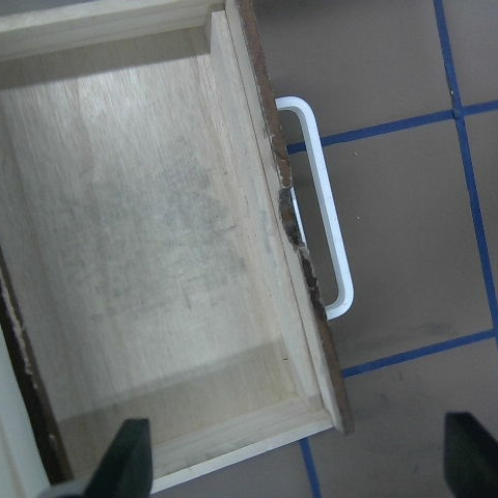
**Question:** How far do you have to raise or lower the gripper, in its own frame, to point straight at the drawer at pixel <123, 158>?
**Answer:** Up by 10.5cm

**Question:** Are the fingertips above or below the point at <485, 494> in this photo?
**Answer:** Above

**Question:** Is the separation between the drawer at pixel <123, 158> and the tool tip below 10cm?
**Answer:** No

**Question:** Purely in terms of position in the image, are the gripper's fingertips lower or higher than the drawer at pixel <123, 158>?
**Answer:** Lower

